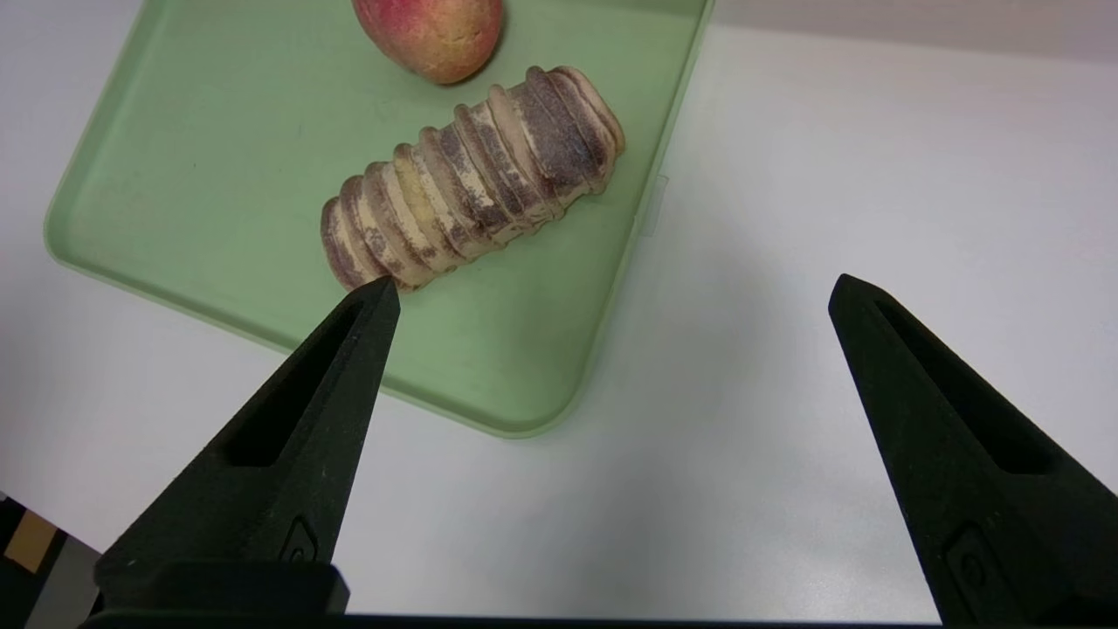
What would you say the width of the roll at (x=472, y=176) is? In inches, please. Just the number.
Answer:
2.5
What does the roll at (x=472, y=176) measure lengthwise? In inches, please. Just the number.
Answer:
5.9
